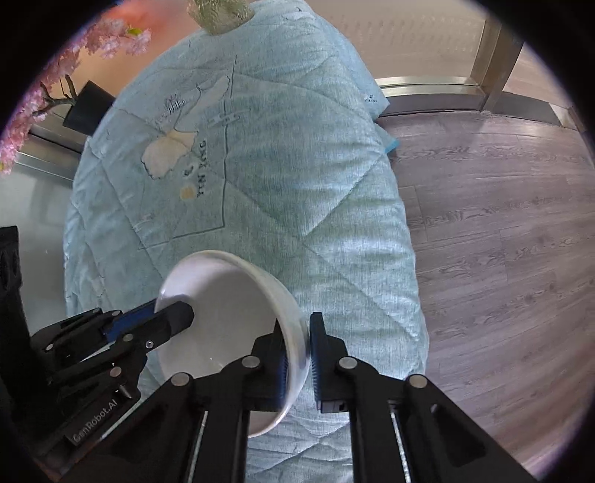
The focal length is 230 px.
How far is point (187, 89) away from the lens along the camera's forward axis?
0.678ft

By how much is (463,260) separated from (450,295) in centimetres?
10.5

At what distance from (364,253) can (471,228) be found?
22.84 inches

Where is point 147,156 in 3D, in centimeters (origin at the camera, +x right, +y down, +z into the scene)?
(-18.1, -11.9, 20.9)

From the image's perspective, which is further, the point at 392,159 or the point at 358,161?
the point at 392,159

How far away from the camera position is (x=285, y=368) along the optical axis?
0.272 ft

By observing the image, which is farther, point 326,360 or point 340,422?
point 340,422

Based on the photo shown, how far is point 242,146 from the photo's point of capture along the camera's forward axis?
0.17 m

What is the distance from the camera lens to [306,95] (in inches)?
6.10

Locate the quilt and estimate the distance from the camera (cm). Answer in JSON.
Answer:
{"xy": [297, 185], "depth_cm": 14.9}

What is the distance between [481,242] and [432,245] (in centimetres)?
16.1

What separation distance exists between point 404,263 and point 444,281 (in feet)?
1.66

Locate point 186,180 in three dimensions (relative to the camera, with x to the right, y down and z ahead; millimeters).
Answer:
(-101, -69, 181)

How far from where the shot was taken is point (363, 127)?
13.9 centimetres

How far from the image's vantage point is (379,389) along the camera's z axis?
0.202ft

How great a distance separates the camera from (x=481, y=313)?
46.9 cm

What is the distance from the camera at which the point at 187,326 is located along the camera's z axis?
0.441ft

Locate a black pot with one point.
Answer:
[87, 106]

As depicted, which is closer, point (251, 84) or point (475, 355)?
point (251, 84)
